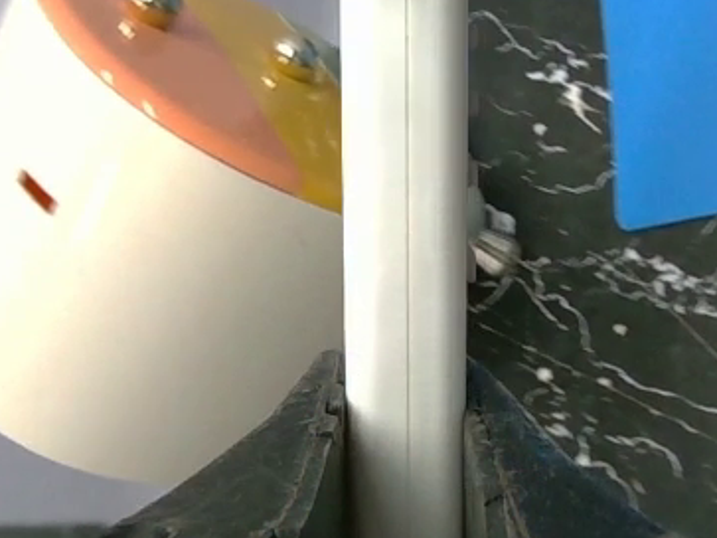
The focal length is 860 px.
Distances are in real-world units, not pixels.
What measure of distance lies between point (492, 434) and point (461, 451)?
0.012 m

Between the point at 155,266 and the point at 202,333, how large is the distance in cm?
3.7

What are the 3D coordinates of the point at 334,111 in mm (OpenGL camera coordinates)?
(-11, 75, -410)

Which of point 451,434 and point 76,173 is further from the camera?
point 76,173

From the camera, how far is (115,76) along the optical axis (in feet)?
1.040

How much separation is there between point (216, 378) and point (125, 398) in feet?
0.124

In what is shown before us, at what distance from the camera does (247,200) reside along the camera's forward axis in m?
0.321

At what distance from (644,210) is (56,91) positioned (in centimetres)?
26.7

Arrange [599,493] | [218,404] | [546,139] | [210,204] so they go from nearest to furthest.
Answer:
[599,493]
[210,204]
[218,404]
[546,139]

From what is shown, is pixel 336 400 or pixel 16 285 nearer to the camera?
pixel 336 400

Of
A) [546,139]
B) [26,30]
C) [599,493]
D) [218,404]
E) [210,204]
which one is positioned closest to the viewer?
[599,493]

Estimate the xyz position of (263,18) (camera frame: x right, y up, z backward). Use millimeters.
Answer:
(-49, 132, -456)

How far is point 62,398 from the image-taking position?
1.192 ft

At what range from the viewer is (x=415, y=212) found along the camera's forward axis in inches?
4.42

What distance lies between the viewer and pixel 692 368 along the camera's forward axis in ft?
1.234

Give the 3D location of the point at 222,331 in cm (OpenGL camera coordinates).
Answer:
(-5.5, -2.6, -35.5)

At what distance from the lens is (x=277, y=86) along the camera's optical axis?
15.41 inches

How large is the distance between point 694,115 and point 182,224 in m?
0.243

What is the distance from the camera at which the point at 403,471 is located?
118 mm

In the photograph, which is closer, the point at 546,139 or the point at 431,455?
the point at 431,455

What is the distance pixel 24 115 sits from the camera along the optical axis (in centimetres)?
34.1

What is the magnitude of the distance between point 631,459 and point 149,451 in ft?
0.721

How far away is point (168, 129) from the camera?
0.313m
